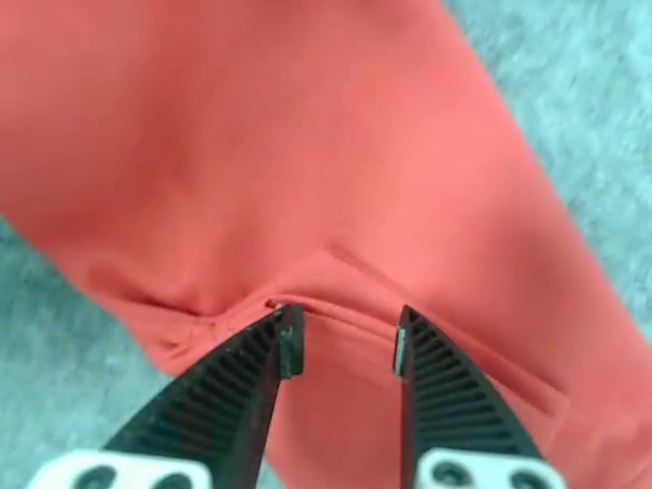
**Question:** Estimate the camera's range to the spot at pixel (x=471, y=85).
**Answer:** 16.2 centimetres.

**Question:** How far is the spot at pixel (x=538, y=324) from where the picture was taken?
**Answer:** 16.1 centimetres.

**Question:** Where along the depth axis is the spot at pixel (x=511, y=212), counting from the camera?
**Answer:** 16.3 centimetres.

